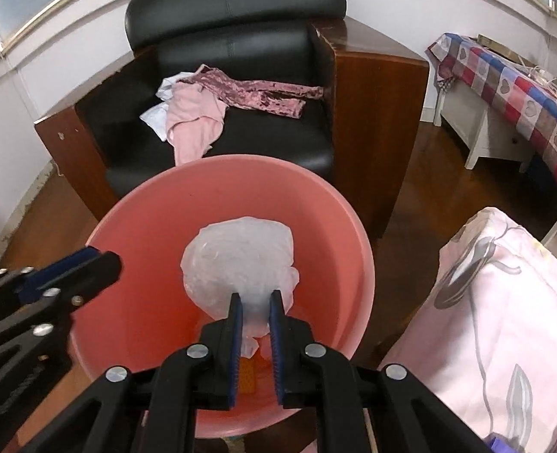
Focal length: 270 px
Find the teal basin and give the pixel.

The camera can't see the teal basin from here.

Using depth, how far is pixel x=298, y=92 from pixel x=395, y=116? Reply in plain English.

About 30 cm.

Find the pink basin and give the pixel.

x=357, y=249

